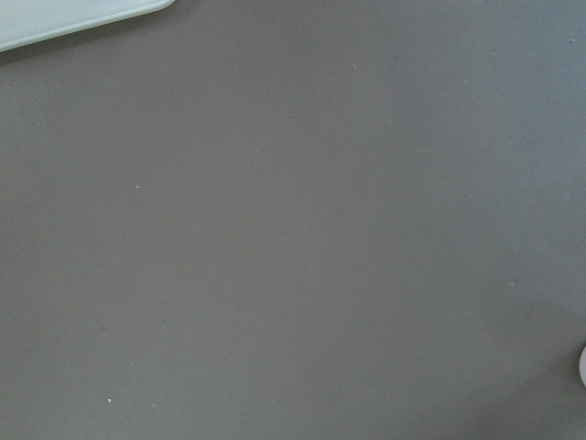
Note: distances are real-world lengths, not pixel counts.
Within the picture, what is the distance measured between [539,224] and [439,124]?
0.121 meters

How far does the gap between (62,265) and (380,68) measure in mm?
318

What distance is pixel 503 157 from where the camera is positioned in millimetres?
365

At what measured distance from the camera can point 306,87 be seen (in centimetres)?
36.3

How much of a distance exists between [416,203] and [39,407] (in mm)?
364

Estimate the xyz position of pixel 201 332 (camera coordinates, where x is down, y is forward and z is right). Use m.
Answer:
(0.093, 0.361, -0.078)

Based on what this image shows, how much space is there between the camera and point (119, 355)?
1.182 ft

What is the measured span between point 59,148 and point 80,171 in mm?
26

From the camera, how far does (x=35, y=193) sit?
1.182 ft

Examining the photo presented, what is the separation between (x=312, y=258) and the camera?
363mm

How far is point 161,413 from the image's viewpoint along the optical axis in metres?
0.360

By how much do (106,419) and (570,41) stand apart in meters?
0.514

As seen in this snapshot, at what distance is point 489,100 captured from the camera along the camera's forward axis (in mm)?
365

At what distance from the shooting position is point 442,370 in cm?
36.3

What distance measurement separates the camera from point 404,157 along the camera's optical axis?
1.194 feet

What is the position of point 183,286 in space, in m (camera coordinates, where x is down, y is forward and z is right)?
(0.054, 0.361, -0.093)

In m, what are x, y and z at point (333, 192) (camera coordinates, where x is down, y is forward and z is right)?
(-0.026, 0.363, 0.034)

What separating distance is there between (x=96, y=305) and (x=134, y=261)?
4.9 centimetres
